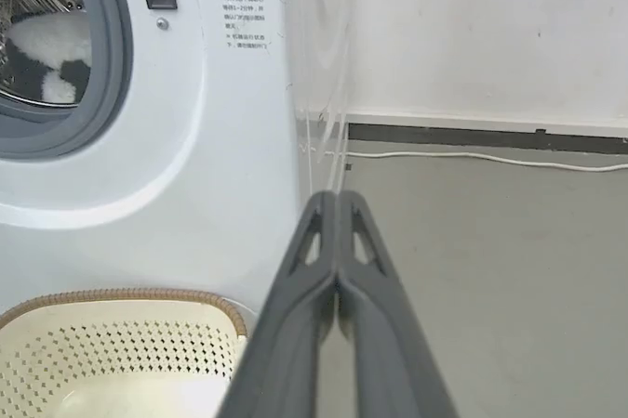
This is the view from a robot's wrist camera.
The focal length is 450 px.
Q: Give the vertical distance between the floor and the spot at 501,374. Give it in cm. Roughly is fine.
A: About 0 centimetres
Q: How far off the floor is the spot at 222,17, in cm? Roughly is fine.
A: About 48 centimetres
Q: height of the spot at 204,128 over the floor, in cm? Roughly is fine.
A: About 38 centimetres
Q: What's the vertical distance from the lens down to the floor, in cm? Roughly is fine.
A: About 59 centimetres
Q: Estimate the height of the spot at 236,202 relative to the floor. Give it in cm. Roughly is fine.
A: About 30 centimetres
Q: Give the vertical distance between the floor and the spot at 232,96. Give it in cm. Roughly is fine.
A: About 41 centimetres
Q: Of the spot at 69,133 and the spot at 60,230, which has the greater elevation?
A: The spot at 69,133
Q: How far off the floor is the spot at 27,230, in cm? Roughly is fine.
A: About 23 centimetres
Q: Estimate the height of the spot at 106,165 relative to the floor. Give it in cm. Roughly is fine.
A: About 32 centimetres
